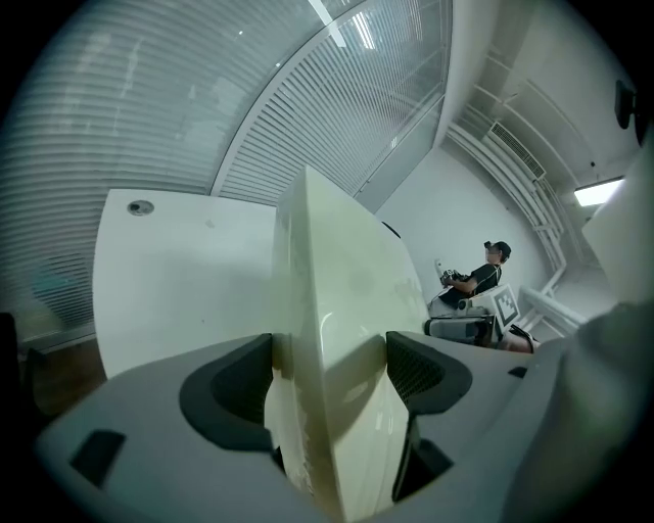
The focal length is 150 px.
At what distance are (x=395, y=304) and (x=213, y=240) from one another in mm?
378

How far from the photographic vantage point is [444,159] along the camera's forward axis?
1.689 meters

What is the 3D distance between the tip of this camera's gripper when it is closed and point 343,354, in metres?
0.044

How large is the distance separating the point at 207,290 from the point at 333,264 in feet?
0.827

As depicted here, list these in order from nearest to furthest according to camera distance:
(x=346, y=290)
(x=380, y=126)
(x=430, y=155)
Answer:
(x=346, y=290) < (x=380, y=126) < (x=430, y=155)

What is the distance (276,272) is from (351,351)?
6.5 cm

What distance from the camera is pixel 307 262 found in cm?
8.1

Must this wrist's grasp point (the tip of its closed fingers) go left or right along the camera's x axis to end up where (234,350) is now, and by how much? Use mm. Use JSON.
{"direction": "left", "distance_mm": 48}

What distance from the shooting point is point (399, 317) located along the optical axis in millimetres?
113

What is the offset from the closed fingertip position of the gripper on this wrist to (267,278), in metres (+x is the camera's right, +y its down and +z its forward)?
(-0.147, -0.011, 0.227)

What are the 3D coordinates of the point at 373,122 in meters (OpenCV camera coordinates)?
(0.258, -0.787, 0.684)

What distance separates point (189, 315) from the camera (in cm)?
17.4

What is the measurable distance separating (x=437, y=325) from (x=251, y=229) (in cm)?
49.4

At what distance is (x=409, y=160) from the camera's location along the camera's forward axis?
1.486 m

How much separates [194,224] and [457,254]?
8.891 ft

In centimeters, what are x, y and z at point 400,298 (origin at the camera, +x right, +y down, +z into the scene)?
(6.2, 3.3, 12.3)

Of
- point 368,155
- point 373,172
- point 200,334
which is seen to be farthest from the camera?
point 373,172

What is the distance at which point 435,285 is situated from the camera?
2.039m

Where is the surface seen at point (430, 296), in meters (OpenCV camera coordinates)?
(1.581, 0.568, 2.091)

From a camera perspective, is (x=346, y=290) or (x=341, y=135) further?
(x=341, y=135)

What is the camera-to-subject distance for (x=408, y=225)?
6.681 ft

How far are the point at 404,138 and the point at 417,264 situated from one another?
1.668 m

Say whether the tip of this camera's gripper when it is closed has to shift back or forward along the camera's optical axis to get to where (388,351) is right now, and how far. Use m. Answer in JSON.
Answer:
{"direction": "back", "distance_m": 0.028}

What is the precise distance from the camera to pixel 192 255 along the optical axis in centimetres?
24.2

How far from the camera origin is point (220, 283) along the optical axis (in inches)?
9.79

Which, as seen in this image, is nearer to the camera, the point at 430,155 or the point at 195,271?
the point at 195,271
